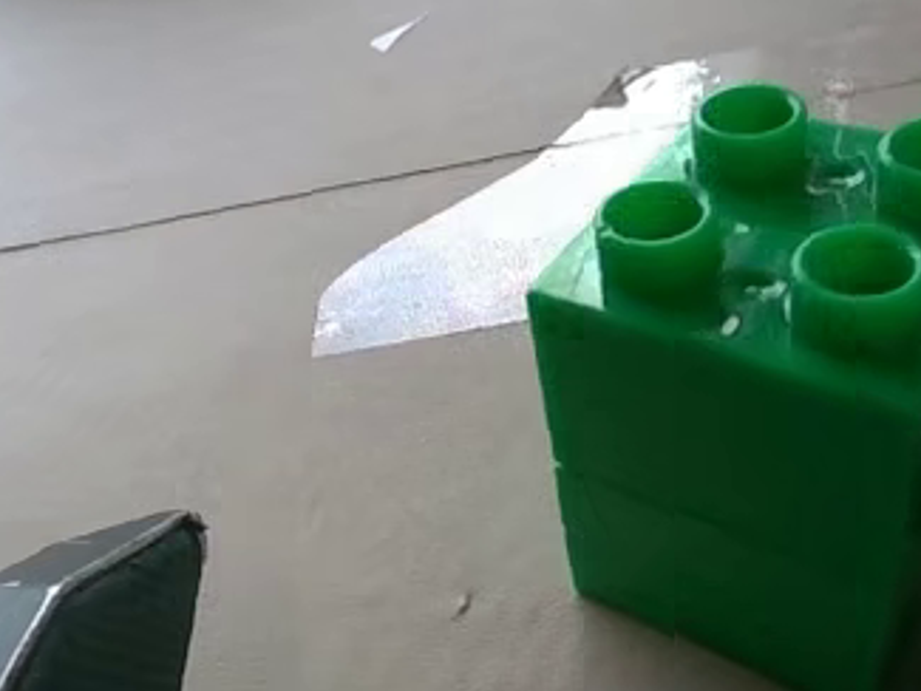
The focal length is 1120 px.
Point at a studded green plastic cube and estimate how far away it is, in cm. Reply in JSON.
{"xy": [797, 378], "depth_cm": 7.9}
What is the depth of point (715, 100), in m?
0.10
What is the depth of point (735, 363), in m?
0.08
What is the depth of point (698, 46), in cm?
19.9
